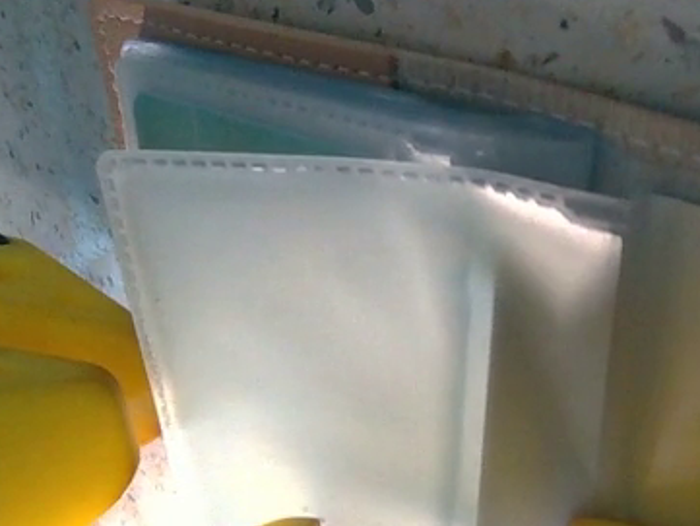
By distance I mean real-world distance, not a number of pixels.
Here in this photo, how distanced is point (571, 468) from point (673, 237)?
1.16 inches

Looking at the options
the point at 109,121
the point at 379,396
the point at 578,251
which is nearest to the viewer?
the point at 578,251

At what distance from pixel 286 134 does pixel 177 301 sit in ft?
0.095

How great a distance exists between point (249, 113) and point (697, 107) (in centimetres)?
5.3

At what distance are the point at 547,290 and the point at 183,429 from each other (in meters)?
0.066

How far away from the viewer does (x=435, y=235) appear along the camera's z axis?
77 mm

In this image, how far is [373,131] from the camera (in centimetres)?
8.2

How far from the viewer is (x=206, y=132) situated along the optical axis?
10.1cm

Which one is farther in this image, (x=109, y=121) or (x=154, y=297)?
(x=109, y=121)

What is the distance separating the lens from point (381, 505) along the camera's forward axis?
0.333 feet

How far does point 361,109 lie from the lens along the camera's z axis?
0.272 feet

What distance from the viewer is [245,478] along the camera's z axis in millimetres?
116

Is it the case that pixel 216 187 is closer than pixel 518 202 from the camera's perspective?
No

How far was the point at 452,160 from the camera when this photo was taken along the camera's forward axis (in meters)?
0.074

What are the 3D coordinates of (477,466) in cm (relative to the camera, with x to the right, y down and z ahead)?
(1.5, 2.4, 8.7)

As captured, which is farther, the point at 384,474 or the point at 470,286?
the point at 384,474

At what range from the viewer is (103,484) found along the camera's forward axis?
3.50 inches

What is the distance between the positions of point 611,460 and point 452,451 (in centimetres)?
1.9

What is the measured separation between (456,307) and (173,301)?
4.4 centimetres

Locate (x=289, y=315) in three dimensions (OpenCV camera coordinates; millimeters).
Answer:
(-7, 6, 95)

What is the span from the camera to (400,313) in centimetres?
8.4

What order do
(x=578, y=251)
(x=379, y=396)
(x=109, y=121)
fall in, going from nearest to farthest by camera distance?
(x=578, y=251) < (x=379, y=396) < (x=109, y=121)

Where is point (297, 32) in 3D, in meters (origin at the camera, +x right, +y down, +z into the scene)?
(-0.006, -0.029, 0.096)
